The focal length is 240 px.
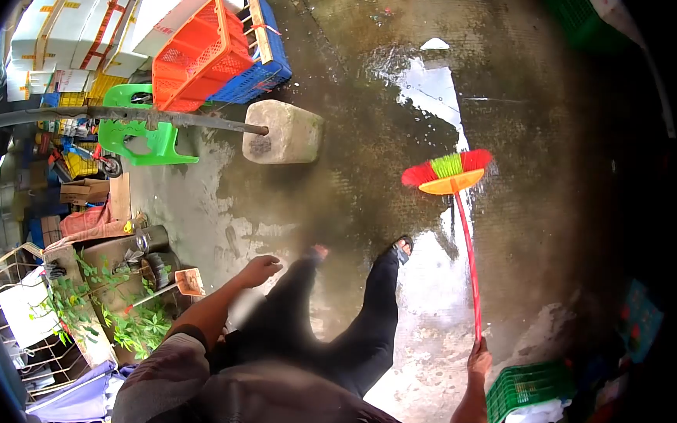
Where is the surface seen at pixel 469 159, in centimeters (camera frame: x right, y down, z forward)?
(57.4, -21.9, 90.5)

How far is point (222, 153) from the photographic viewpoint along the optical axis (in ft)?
4.408

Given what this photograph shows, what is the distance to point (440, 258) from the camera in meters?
1.148

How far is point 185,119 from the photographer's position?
0.519 metres

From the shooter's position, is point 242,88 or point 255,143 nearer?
point 255,143

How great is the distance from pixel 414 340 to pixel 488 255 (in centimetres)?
61.2

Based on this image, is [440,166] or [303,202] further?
[303,202]

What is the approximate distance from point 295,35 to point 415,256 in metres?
1.377

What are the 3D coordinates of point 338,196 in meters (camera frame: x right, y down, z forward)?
(0.002, -0.072, 1.161)

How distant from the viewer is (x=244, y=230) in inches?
54.49

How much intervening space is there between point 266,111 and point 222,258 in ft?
3.712

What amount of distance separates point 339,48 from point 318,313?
57.92 inches

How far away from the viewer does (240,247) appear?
4.653ft

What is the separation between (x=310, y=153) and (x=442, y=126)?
0.612 metres

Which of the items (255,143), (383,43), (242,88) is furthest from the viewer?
(242,88)

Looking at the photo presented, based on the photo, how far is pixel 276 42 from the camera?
96.3 cm

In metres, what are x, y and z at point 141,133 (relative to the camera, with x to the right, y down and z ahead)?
(-1.477, -0.587, 1.265)

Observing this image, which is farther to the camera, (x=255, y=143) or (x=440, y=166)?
(x=440, y=166)

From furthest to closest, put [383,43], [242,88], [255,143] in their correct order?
[242,88] → [383,43] → [255,143]

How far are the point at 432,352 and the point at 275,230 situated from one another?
1.172 metres

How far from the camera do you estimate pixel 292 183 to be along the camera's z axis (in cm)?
123.7

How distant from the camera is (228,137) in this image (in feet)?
4.298

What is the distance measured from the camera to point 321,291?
4.184 ft
